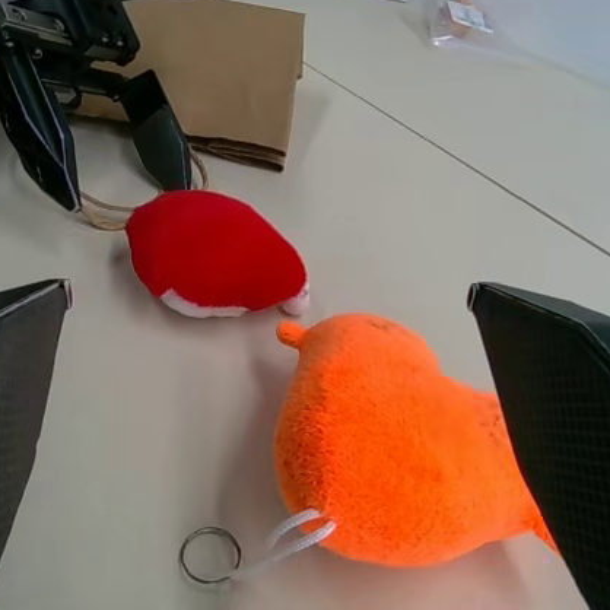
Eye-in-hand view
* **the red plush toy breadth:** 63 millimetres
